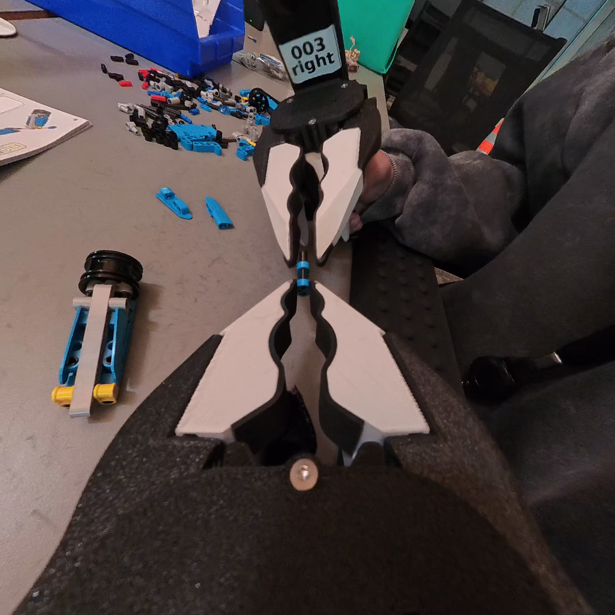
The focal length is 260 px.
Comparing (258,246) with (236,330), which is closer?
(236,330)

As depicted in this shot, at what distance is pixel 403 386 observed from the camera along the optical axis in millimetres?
75

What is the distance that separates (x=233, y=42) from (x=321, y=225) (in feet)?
1.806

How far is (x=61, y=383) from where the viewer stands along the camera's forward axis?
0.424 feet

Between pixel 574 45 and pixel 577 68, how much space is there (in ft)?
23.871

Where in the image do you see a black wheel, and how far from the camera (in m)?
(111,271), 0.152 m

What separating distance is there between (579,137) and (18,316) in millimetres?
427

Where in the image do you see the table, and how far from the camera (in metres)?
(199,266), 0.213 metres

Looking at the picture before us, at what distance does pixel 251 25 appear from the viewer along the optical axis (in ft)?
2.629

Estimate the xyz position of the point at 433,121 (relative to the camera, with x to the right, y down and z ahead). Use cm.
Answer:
(56.5, -83.2, 115.7)

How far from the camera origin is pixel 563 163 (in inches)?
9.21

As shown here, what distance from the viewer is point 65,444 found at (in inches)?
4.95

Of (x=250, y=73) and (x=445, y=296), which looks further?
(x=250, y=73)

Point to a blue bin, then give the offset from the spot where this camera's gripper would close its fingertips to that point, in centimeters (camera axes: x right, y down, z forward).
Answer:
[150,30], offset (-22.7, -38.5, 21.9)

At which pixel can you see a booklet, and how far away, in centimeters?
(33, 129), 23.3 centimeters

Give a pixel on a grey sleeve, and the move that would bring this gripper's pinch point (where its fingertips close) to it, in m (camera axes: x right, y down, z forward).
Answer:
(432, 196), offset (0.130, -0.101, 0.115)

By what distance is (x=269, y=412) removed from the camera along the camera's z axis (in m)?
0.068

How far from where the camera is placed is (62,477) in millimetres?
119

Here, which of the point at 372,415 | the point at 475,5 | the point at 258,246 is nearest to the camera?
the point at 372,415

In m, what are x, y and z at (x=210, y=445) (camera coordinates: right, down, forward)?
(-0.023, 0.032, 0.060)

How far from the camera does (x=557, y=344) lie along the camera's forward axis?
176mm

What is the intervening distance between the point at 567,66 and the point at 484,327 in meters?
0.260
